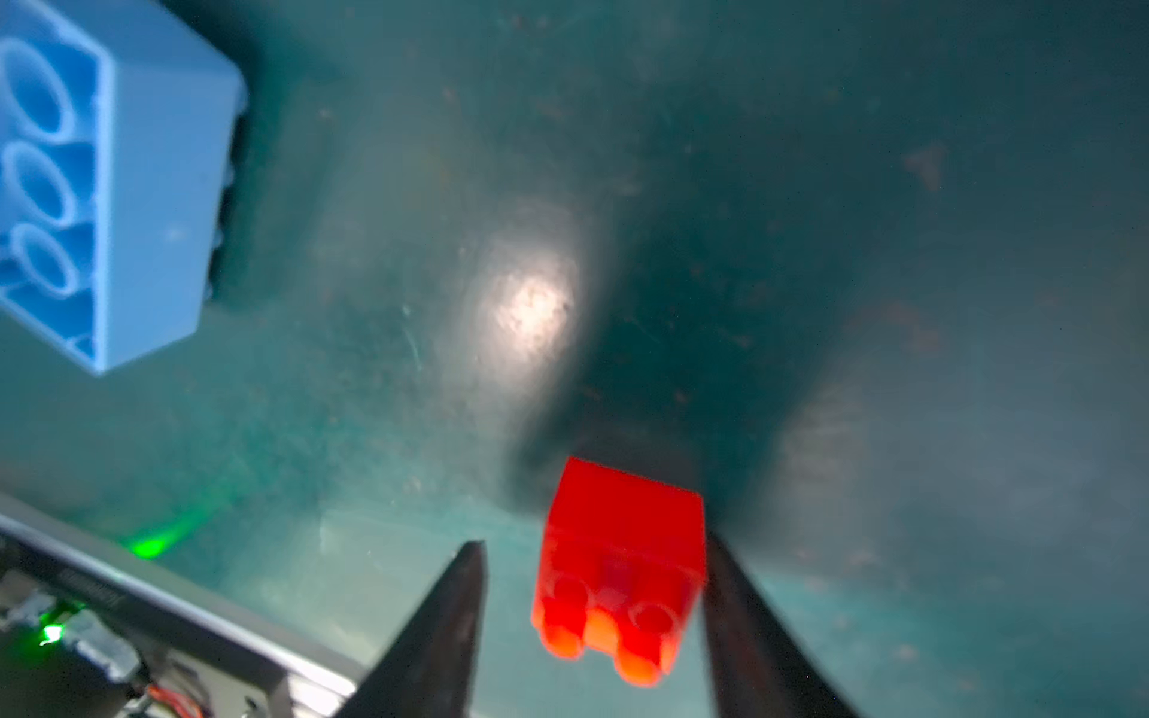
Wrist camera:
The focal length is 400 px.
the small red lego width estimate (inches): 1.2
